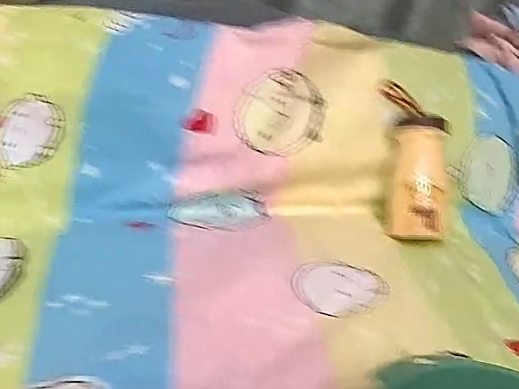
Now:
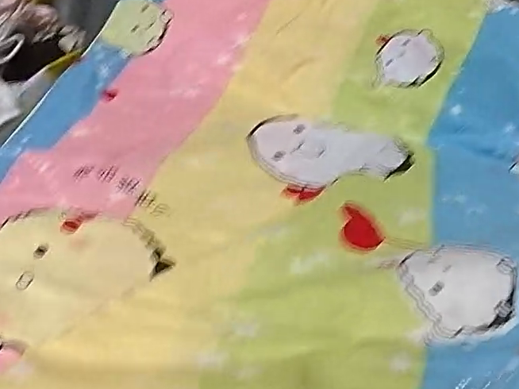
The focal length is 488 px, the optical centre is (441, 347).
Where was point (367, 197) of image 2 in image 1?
out of view
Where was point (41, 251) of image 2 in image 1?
out of view
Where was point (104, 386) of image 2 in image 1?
out of view
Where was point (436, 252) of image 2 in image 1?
out of view
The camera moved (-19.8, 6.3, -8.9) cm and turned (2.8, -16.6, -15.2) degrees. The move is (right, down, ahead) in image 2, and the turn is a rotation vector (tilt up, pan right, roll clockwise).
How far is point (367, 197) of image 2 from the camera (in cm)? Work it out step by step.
Same point in image 1: out of view, so can't triangulate
Depth by eye ≈ 38.8 cm
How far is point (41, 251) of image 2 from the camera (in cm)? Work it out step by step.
Same point in image 1: out of view, so can't triangulate
Depth by eye ≈ 24.1 cm
